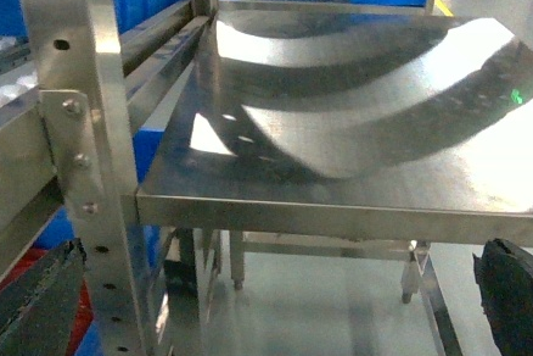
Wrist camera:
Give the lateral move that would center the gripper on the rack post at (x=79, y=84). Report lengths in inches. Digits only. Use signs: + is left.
4.9
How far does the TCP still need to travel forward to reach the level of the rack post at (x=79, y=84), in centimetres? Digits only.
25.2
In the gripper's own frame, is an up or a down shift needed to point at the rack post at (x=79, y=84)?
down
